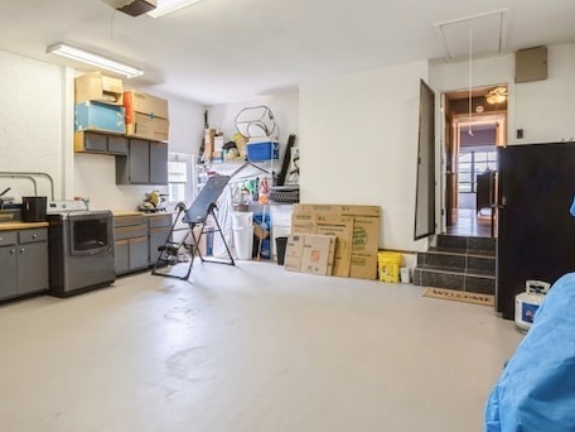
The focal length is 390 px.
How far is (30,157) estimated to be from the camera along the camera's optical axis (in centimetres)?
485

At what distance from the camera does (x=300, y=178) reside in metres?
6.52

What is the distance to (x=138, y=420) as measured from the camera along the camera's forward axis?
209 centimetres

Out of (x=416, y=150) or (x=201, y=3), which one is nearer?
(x=201, y=3)

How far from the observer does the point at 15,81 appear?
460 cm

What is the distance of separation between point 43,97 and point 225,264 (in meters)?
3.66

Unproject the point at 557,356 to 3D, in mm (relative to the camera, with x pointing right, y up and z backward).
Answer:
(788, -413, -1207)

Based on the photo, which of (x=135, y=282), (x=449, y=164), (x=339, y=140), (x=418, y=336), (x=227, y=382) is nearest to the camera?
(x=227, y=382)

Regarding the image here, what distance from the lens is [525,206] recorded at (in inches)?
151

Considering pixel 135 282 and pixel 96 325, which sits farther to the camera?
pixel 135 282

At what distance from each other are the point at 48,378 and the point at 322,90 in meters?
5.34

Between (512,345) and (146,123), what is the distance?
212 inches

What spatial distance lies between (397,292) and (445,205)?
2010 millimetres

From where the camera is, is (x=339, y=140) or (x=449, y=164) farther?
(x=449, y=164)

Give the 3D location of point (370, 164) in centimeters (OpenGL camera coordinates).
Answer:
(123, 77, -595)

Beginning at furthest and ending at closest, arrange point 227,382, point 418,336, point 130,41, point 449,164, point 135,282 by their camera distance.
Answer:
point 449,164 > point 135,282 > point 130,41 > point 418,336 > point 227,382

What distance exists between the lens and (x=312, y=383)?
8.42 feet

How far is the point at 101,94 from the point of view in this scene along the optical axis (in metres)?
5.11

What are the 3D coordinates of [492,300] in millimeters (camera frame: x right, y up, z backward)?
(2283, -942, -4551)

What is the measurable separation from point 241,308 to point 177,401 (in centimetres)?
183

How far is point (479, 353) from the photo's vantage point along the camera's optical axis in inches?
123

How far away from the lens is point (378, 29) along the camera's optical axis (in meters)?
4.33

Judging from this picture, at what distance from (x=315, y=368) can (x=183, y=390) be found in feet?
3.07
